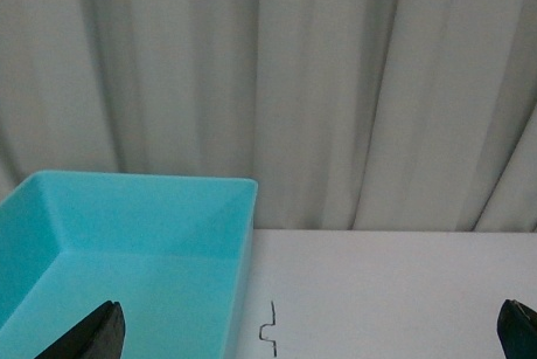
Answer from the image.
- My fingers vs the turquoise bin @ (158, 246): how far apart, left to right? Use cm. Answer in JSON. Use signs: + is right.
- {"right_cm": -12.7}
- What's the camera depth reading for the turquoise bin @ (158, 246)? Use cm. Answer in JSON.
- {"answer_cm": 53.1}
